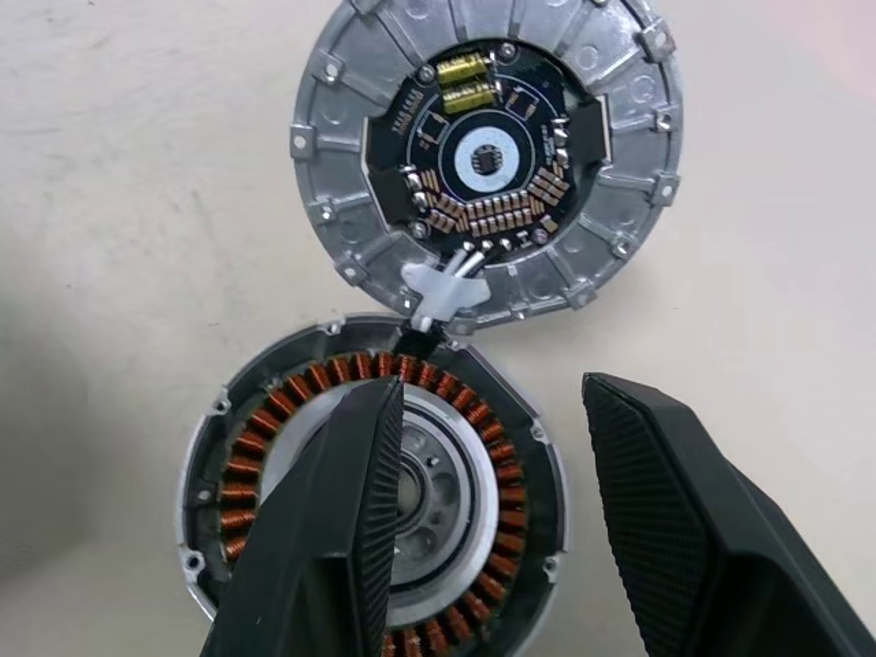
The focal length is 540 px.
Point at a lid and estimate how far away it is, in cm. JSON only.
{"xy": [485, 147], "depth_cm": 13.4}
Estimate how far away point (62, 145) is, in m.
0.174
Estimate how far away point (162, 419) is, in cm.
14.7
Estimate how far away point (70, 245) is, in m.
0.160
